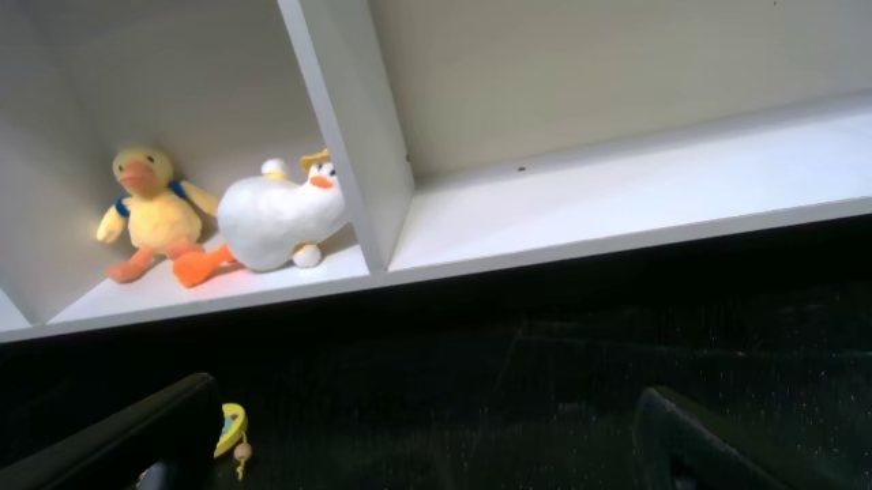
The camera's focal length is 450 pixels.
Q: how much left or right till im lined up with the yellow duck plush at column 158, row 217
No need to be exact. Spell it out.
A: left two hundred seventy-two millimetres
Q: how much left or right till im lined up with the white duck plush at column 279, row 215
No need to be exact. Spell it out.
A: left one hundred twenty-two millimetres
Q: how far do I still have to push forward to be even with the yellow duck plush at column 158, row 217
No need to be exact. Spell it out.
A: three hundred fifteen millimetres
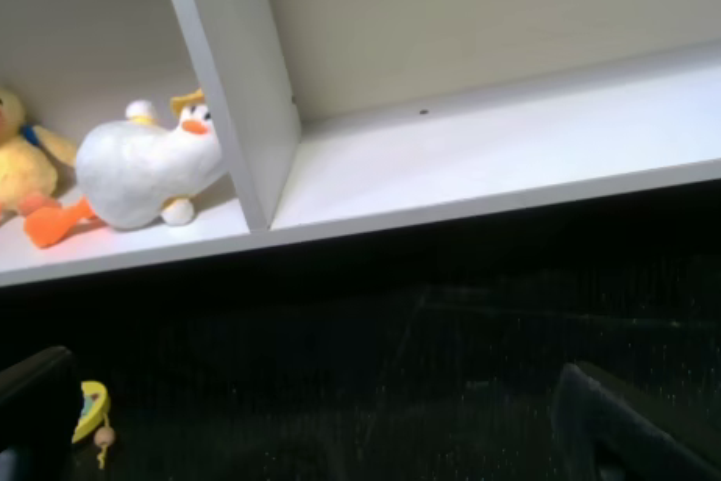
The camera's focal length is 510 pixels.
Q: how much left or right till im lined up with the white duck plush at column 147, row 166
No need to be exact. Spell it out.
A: left one hundred twenty-two millimetres
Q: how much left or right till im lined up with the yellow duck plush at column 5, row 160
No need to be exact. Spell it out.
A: left two hundred seventy-five millimetres
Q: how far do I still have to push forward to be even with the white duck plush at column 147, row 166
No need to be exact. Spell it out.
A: two hundred thirty-seven millimetres
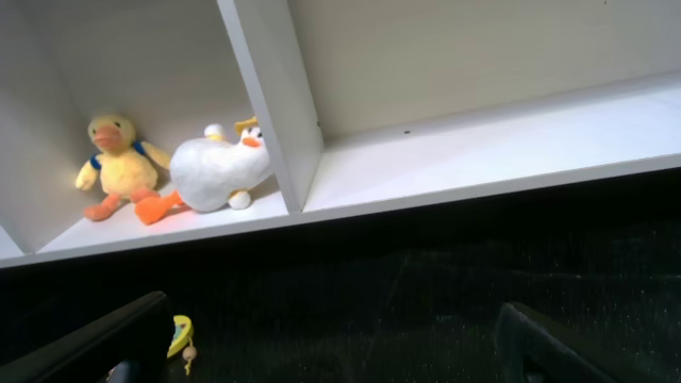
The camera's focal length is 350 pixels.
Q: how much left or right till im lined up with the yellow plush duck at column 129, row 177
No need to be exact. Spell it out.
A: left two hundred sixty-eight millimetres
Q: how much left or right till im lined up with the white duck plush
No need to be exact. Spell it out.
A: left one hundred twenty-two millimetres
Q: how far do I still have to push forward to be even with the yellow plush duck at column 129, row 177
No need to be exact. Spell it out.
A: three hundred thirteen millimetres
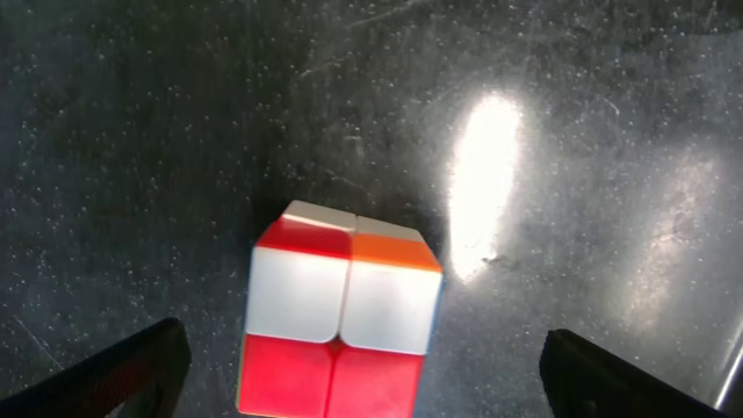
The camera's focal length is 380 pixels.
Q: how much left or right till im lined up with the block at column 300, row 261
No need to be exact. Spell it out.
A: left twenty millimetres
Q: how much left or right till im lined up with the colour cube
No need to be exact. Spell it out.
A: left eight millimetres
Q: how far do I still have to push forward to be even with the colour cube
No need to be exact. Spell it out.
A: twelve millimetres
